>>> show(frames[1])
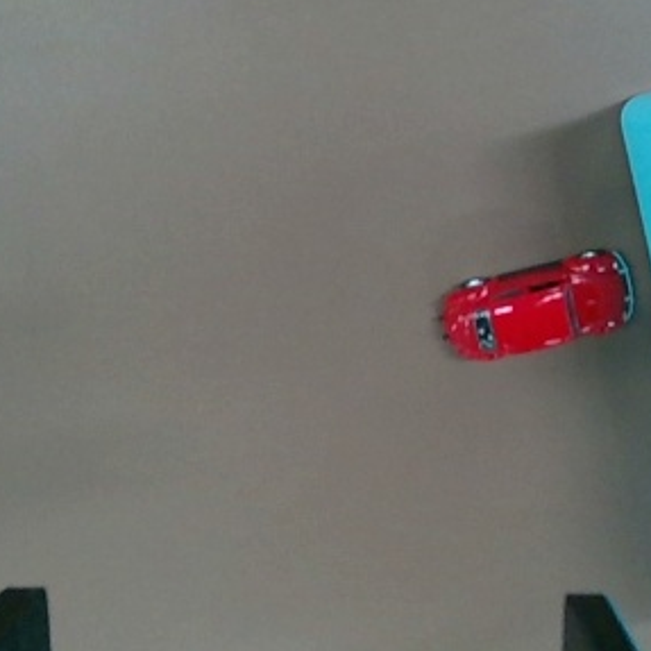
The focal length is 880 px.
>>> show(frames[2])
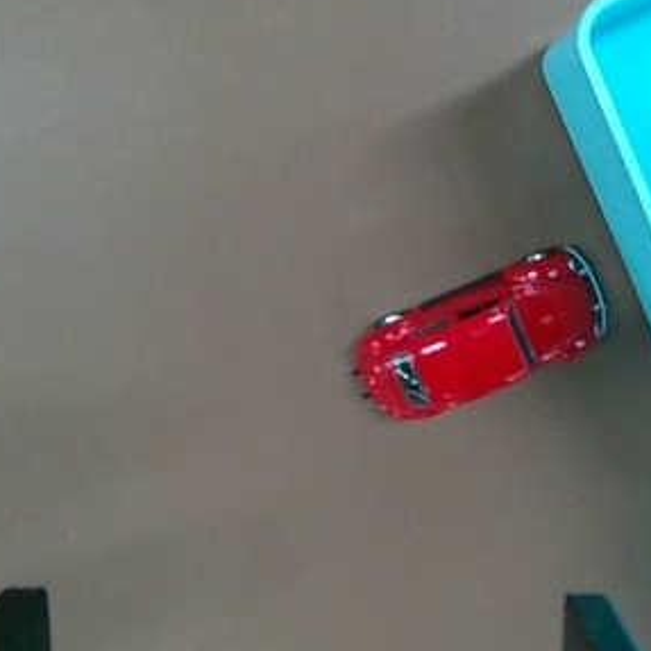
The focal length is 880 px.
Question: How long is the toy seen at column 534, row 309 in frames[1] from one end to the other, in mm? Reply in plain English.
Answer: Tip to tip, the toy seen at column 534, row 309 in frames[1] measures about 112 mm.

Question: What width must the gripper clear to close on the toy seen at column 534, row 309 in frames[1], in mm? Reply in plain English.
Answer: The physical width of the toy seen at column 534, row 309 in frames[1] comes out to 47 mm.

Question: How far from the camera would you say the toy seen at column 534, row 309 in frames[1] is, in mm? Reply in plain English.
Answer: The range from the camera to the toy seen at column 534, row 309 in frames[1] is 493 mm.

